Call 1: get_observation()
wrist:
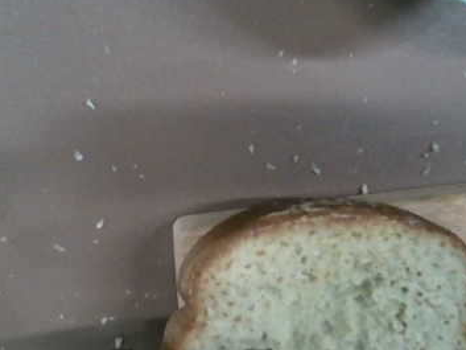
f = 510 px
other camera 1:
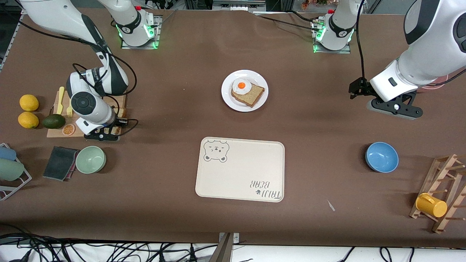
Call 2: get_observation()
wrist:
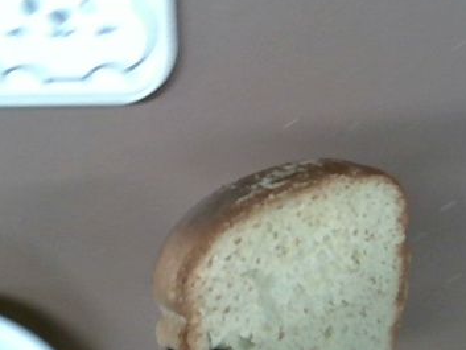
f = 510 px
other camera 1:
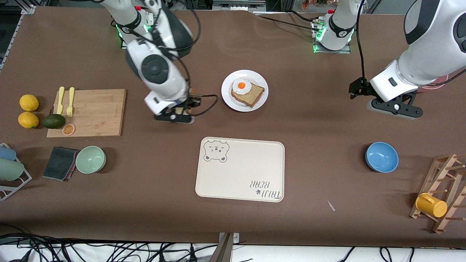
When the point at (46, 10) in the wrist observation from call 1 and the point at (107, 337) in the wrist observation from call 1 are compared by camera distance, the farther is the point at (107, 337) in the wrist observation from call 1.
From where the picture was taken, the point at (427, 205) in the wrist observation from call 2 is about 35.7 centimeters away.
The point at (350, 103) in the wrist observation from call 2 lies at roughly 34.0 centimeters from the camera.
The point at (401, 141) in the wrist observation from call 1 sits 18.4 centimeters from the camera.
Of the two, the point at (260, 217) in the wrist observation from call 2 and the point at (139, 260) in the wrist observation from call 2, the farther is the point at (139, 260) in the wrist observation from call 2.
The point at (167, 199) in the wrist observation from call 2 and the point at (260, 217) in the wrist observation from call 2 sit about 21.3 centimeters from each other.
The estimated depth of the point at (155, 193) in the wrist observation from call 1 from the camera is 17.1 centimeters.
